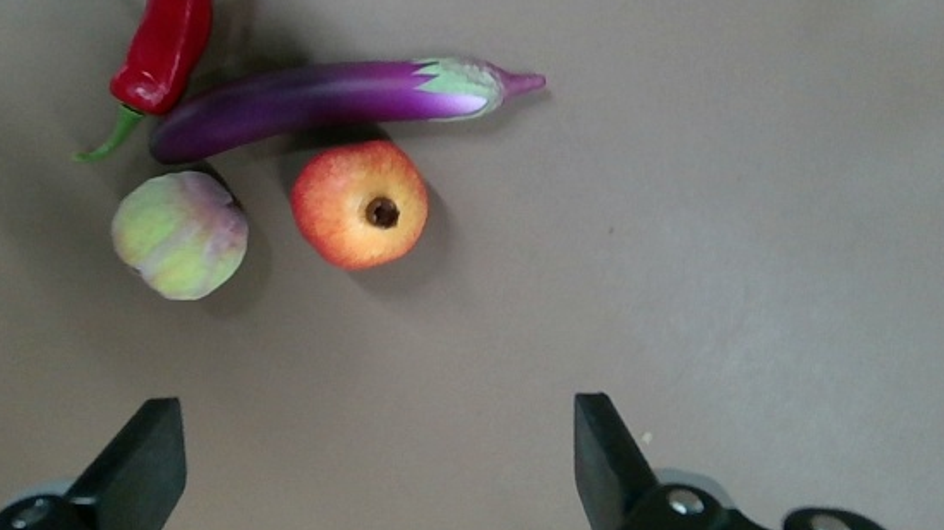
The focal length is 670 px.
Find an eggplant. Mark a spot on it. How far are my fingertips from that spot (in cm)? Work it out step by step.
Where the fingertips would meet: pixel (379, 409), depth: about 16.4 cm
Eggplant: pixel (316, 96), depth: about 39.3 cm
Ahead = object depth - fingertip depth = 39.3 - 16.4 = 22.9 cm
Right of the fingertips: about -5.2 cm
Down from the fingertips: about -10.1 cm
Straight-line distance = sqrt(ahead^2 + right^2 + down^2) = sqrt(22.9^2 + (-5.2)^2 + (-10.1)^2) = 25.6 cm
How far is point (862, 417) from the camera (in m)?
0.38
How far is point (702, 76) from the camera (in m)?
0.40
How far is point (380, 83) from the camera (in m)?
0.39
